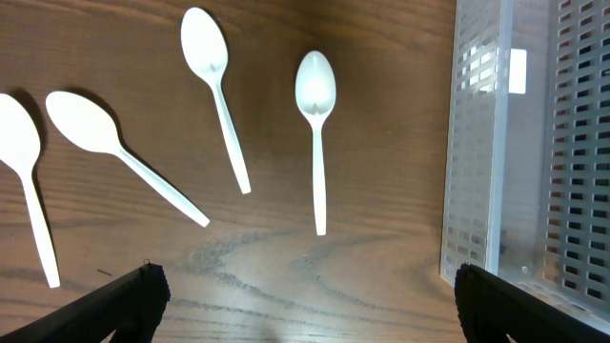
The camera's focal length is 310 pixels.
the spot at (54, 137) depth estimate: 27.2 cm
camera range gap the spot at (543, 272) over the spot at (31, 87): 4.5 cm
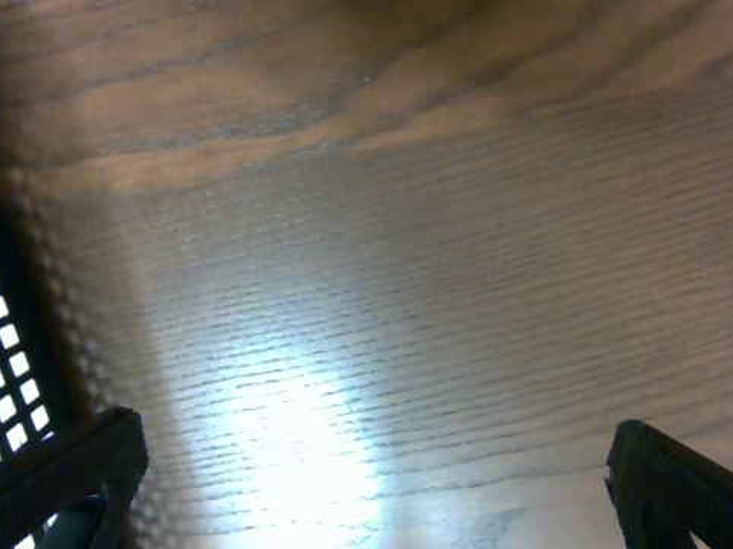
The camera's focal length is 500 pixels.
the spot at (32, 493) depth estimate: 6.9 cm
